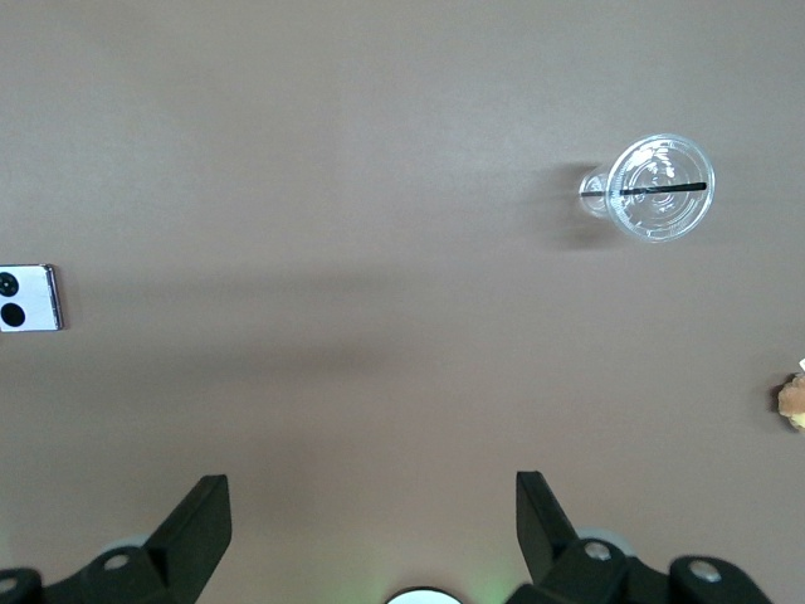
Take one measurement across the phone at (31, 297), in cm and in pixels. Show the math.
Actual span ≈ 8.6 cm
Edge pixels: (31, 264), (31, 330)
Span in the image = 330 - 264 = 66 px
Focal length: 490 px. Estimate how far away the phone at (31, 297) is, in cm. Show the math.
Distance = focal length * actual span / span in the image = 490 * 8.6 / 66 = 63.8 cm
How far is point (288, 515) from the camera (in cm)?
68.5
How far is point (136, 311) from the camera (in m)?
0.630
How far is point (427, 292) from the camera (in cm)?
61.1
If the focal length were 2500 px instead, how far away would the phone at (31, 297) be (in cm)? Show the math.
Distance = focal length * actual span / span in the image = 2500 * 8.6 / 66 = 325.8 cm
